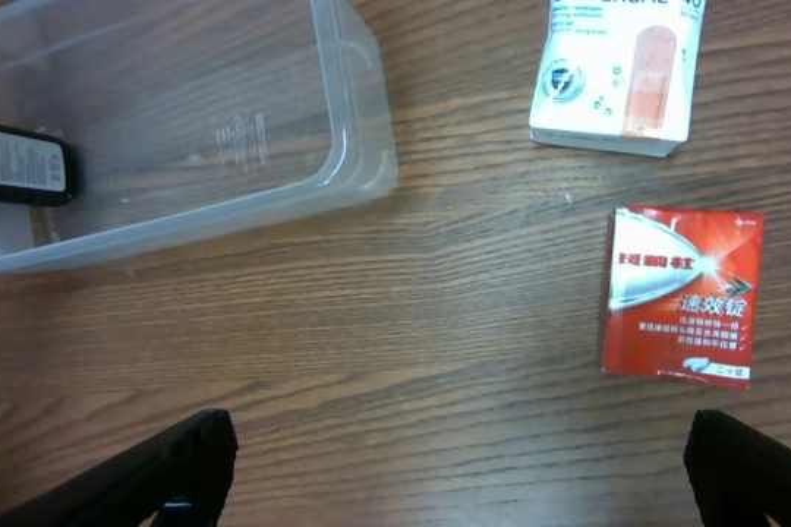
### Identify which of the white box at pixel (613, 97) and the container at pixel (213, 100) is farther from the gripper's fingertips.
container

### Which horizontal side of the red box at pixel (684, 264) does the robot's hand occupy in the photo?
left

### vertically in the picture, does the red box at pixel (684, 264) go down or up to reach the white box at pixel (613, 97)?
up

